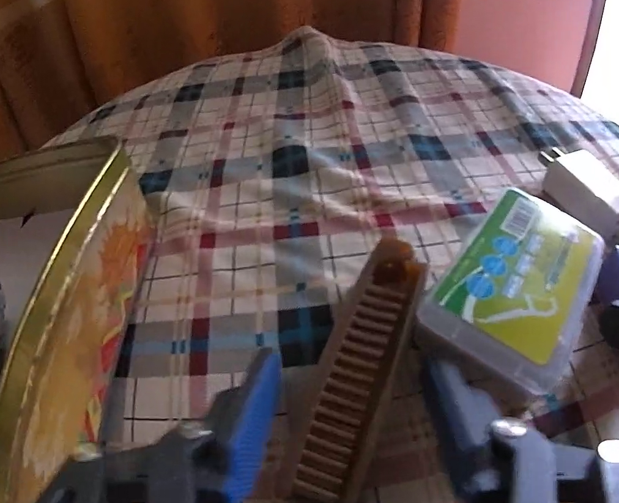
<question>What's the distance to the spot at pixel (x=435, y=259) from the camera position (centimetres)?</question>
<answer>15.2</answer>
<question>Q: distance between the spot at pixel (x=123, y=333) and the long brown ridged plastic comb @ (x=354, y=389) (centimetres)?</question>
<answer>9.7</answer>
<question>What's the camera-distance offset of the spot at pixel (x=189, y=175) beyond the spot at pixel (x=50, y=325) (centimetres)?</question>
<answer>11.5</answer>
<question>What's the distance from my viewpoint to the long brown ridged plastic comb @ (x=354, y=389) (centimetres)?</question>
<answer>10.7</answer>
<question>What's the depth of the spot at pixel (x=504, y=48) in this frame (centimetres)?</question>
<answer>67.1</answer>
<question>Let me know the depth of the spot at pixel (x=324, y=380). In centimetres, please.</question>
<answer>11.0</answer>
